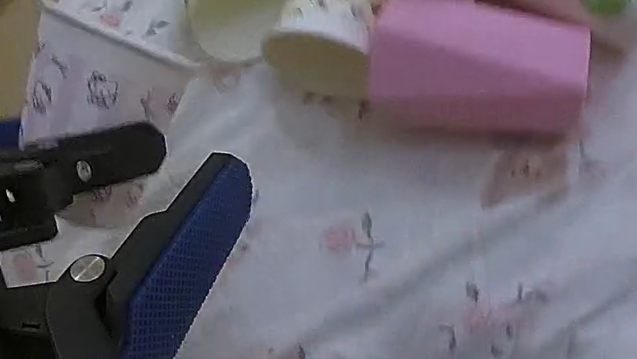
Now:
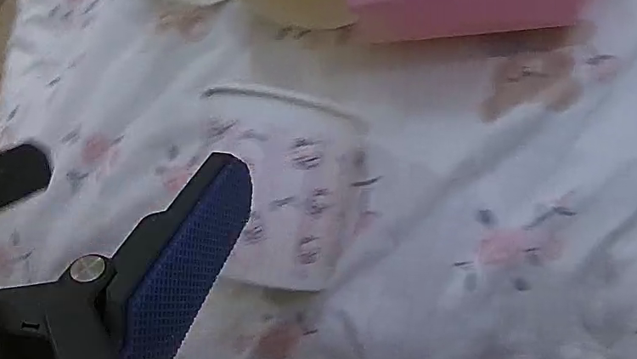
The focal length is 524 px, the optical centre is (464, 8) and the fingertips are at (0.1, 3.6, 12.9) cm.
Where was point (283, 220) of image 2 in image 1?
[292, 269]
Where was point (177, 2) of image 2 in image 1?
[210, 55]
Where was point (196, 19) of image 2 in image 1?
[227, 71]
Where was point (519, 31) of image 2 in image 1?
[523, 132]
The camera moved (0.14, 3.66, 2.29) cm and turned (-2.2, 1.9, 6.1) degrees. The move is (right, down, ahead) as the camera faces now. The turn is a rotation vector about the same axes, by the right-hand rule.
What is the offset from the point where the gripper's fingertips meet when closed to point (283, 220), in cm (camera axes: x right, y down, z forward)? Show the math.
Match in image 1: (292, 269)
Lens distortion: too large to triangulate
Depth ≈ 16.8 cm
Right of the camera ≈ -6.5 cm
Down from the camera ≈ 7.5 cm
Offset = (right, down, depth) - fingertips = (-6.5, 7.5, 16.8) - (0.1, 3.6, 12.9) = (-6.6, 3.9, 3.9) cm
Would the fingertips close on that exact spot? no
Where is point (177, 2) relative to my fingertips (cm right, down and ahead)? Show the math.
Match in image 1: (210, 55)
Lens distortion: too large to triangulate
Depth ≈ 28.1 cm
Right of the camera ≈ -17.2 cm
Down from the camera ≈ -0.4 cm
Offset = (right, down, depth) - fingertips = (-17.2, -0.4, 28.1) - (0.1, 3.6, 12.9) = (-17.3, -4.0, 15.2) cm
Would the fingertips close on that exact spot? no
